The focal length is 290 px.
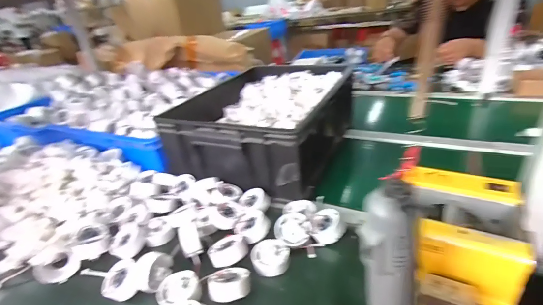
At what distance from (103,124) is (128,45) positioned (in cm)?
73.1

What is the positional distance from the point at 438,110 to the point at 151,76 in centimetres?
92.8

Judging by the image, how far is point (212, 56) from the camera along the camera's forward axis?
131.8cm

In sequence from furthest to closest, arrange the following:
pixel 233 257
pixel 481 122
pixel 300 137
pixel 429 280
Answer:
pixel 481 122, pixel 300 137, pixel 233 257, pixel 429 280

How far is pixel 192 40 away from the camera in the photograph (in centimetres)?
127.3

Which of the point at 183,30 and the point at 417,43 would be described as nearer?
the point at 417,43

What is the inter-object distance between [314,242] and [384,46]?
111.1cm

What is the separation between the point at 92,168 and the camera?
661mm

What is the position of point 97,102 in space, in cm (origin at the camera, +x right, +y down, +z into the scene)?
(-47.5, -13.6, 79.0)

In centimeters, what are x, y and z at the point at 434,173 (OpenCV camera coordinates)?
(20.8, 2.7, 37.1)

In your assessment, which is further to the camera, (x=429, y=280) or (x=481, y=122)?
(x=481, y=122)

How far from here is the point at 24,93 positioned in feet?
3.941

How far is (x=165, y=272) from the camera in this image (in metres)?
0.445

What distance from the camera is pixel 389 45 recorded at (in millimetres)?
1278

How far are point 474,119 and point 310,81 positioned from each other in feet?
1.832

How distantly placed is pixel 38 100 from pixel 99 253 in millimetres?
940

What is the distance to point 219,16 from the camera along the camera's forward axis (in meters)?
2.410

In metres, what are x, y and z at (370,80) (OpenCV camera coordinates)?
(0.389, -0.282, 1.140)

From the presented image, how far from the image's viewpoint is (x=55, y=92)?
3.767 feet

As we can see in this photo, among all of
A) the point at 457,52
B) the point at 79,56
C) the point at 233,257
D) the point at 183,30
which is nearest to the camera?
the point at 233,257

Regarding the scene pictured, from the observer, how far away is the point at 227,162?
630 mm

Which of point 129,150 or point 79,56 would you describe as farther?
point 79,56

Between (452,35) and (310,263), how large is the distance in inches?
57.89
